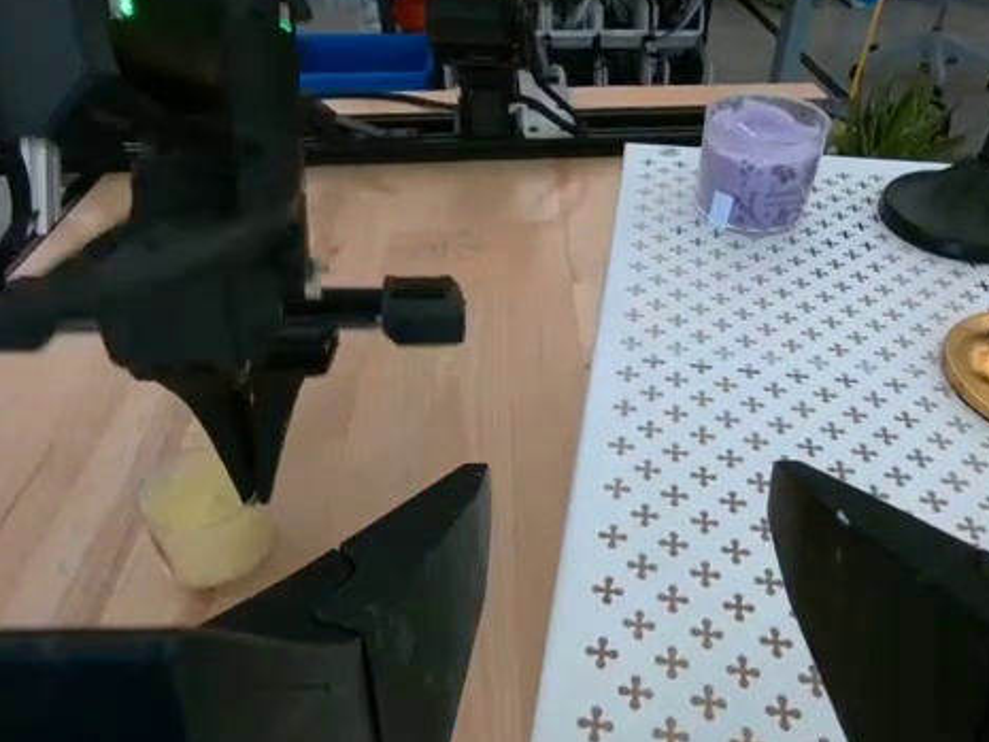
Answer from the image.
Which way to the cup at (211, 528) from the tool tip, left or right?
left
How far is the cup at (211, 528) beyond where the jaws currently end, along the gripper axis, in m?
0.160 m
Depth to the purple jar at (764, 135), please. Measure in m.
0.282 m
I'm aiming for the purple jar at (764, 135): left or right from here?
right
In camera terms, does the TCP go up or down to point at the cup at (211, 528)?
down
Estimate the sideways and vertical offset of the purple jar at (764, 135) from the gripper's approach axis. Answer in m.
right: 0.072 m and up: 0.047 m
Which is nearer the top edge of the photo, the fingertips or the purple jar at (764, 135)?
the purple jar at (764, 135)
